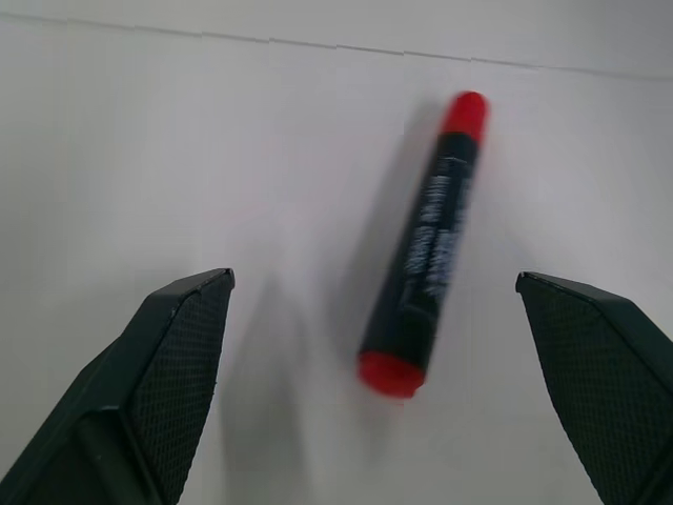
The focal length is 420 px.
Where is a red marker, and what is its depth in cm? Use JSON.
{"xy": [395, 349], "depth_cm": 11.4}
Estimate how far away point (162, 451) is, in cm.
6.3
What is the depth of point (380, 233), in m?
0.15
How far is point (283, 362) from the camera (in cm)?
12.4
